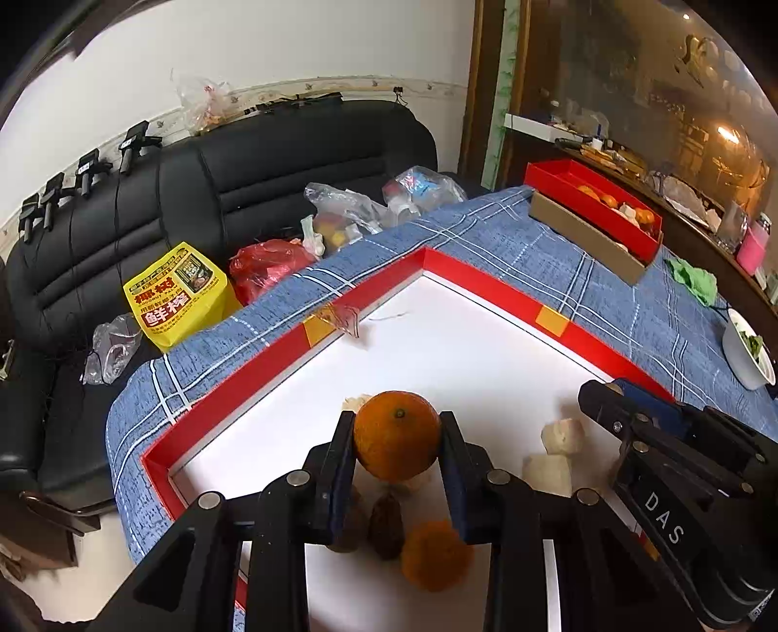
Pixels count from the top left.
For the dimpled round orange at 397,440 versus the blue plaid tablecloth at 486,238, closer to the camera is the dimpled round orange.
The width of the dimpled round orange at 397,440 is 0.03 m.
